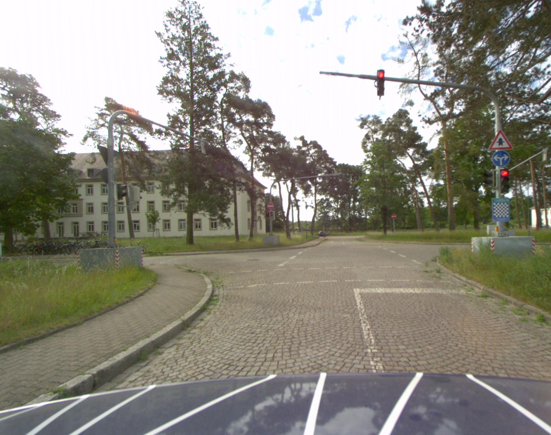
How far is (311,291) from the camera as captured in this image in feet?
25.2

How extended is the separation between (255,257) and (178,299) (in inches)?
409

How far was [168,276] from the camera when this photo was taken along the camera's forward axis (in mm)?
11786

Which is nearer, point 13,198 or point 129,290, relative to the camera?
point 129,290

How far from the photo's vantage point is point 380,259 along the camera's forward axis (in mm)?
14565

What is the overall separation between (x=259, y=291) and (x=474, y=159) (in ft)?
131

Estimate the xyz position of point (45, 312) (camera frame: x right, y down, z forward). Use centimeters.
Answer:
(-398, 171, 577)

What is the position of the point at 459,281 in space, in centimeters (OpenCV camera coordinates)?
(545, 189, 751)

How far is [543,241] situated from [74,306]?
102ft

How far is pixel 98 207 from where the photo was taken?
5986 centimetres

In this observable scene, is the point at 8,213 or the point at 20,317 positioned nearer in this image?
the point at 20,317

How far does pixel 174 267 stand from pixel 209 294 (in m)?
8.29

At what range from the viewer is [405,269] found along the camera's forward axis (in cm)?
1081

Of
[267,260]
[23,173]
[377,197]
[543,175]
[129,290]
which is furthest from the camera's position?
[543,175]

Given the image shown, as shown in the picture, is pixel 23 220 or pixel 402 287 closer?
pixel 402 287

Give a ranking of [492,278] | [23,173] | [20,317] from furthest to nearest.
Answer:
[23,173] > [492,278] > [20,317]

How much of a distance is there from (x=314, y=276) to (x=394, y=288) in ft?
10.4

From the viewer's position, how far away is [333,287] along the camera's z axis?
26.1 ft

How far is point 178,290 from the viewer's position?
29.3ft

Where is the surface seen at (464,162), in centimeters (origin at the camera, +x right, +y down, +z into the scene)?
(2397, -701, 3286)

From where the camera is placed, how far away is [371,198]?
3915 centimetres

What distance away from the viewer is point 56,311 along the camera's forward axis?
5.87m

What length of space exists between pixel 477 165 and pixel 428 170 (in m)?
5.90
